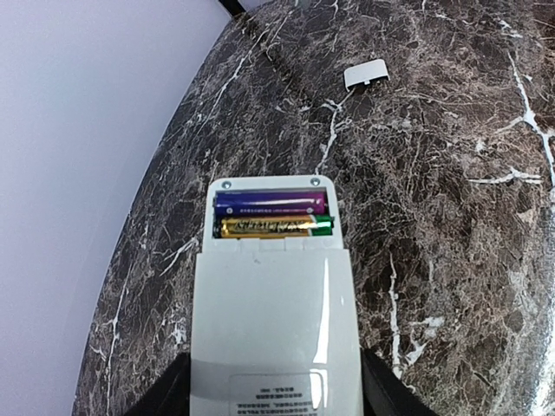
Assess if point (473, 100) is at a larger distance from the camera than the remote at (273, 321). yep
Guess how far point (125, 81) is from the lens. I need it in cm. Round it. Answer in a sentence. From the viewpoint of this photo, point (125, 81) is 51 centimetres away.
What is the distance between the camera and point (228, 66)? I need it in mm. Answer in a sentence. Point (228, 66) appears at a camera distance of 538 millimetres.
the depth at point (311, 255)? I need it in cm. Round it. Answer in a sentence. Point (311, 255) lies at roughly 10 centimetres from the camera.
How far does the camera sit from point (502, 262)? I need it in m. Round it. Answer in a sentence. Point (502, 262) sits 0.18 metres from the camera.
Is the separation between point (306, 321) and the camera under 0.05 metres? nope
